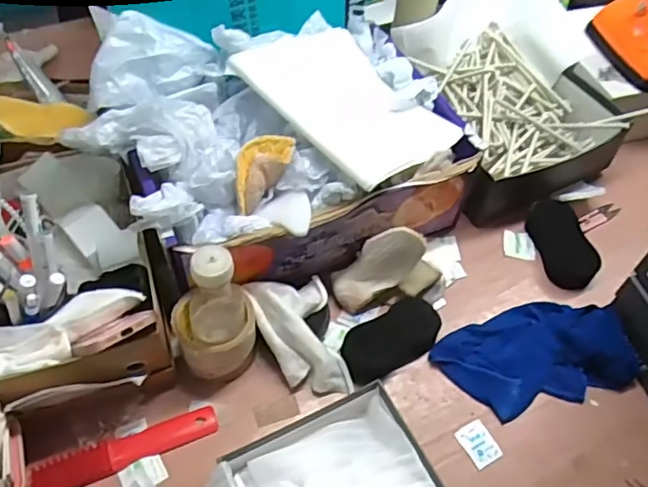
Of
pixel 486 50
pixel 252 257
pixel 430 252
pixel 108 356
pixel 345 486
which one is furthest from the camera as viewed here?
pixel 486 50

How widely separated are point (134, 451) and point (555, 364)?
0.490 meters

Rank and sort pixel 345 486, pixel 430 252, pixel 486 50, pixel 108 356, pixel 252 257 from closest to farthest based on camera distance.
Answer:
pixel 345 486 < pixel 108 356 < pixel 252 257 < pixel 430 252 < pixel 486 50

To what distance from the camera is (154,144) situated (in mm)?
627

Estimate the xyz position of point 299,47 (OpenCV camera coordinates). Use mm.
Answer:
(-32, -257, 741)

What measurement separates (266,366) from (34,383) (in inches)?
9.68

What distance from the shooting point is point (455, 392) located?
66.4 centimetres

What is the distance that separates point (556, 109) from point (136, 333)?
0.694m

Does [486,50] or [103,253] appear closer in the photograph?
[103,253]

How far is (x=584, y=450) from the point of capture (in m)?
0.629

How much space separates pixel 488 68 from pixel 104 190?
601mm

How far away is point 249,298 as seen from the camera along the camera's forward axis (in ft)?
2.126

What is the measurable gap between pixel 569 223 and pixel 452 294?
7.98 inches

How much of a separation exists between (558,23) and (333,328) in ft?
2.092

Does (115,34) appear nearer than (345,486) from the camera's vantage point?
No

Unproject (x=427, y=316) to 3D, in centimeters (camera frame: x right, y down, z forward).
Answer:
(12.7, 9.0, 69.8)

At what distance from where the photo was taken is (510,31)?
940 millimetres

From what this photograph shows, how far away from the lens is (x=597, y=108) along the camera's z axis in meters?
0.853

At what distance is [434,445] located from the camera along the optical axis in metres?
0.630

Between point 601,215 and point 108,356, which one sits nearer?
point 108,356

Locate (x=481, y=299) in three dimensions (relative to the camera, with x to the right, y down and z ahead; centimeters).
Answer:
(20.8, 7.3, 74.7)

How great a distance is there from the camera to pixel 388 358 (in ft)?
2.237

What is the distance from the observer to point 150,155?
627 mm
